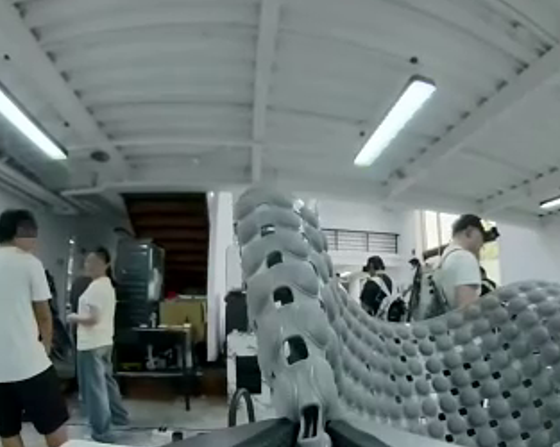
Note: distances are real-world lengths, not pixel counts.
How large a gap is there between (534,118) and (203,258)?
449.9 centimetres

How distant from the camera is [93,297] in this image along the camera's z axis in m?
1.722

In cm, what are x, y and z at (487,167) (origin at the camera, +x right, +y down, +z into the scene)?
(252.3, -82.6, 287.5)

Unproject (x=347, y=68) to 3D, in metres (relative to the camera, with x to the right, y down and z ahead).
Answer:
(0.466, -1.148, 1.894)

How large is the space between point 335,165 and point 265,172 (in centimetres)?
85.3

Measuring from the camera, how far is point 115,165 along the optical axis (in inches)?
115.88

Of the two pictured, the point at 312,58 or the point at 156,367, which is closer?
the point at 312,58

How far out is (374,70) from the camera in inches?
73.84

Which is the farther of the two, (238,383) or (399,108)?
(238,383)

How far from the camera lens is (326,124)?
8.389ft

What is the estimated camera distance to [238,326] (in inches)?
117.13

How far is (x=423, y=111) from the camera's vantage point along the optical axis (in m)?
2.209

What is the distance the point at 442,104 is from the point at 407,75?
0.483 meters

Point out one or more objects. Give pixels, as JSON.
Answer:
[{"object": "bath mat", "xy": [483, 363]}]

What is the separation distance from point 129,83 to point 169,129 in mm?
680

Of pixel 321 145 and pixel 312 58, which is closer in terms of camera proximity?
pixel 312 58

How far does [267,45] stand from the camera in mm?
1598

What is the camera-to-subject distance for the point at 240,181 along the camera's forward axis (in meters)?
3.316
